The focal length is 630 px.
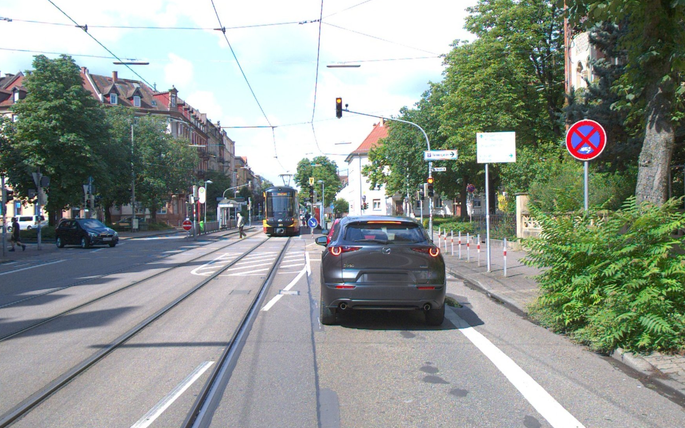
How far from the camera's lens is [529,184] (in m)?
24.1

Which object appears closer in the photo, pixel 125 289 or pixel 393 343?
pixel 393 343

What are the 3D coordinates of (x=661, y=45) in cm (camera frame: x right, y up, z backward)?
(399, 201, -780)

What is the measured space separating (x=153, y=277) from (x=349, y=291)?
9.61 metres

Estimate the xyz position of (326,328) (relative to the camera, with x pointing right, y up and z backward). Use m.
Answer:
(-0.22, -1.50, -8.71)

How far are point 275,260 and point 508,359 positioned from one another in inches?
597

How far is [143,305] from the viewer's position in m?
11.0

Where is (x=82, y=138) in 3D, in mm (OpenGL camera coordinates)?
(-19556, 5458, -47955)

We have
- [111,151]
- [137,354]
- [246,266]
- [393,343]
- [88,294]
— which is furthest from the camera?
[111,151]

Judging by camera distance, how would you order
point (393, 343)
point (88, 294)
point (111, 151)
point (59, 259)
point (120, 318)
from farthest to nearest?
point (111, 151), point (59, 259), point (88, 294), point (120, 318), point (393, 343)

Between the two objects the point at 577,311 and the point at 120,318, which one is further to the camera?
the point at 120,318

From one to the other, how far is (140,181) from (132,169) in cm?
1305

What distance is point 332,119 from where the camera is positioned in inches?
1248

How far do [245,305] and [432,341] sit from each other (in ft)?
13.1

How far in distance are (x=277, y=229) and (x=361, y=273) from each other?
118 ft

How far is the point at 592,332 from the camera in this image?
791cm

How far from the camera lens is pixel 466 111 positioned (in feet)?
116

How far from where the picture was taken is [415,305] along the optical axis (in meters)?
8.39

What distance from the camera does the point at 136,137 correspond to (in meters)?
70.5

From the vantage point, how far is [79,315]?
397 inches

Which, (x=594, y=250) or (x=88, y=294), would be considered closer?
(x=594, y=250)

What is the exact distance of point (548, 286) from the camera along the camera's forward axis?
28.7 ft

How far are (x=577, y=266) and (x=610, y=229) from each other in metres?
0.75
